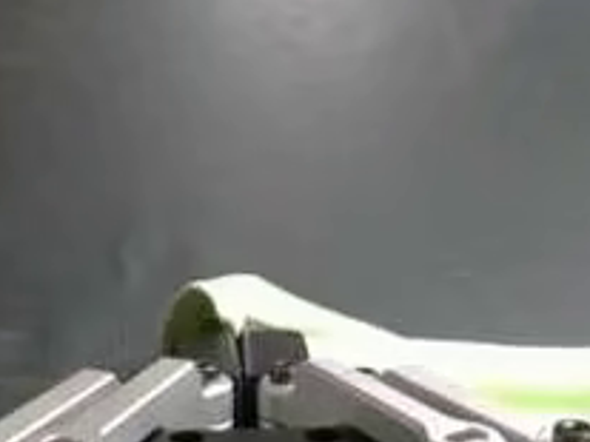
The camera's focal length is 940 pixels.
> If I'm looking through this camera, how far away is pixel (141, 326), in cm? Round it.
about 25 cm
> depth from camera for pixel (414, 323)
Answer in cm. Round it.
about 27 cm
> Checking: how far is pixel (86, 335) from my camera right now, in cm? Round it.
about 24 cm
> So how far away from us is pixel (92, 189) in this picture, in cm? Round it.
about 28 cm
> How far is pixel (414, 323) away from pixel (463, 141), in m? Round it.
about 0.09 m
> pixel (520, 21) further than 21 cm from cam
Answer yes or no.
yes
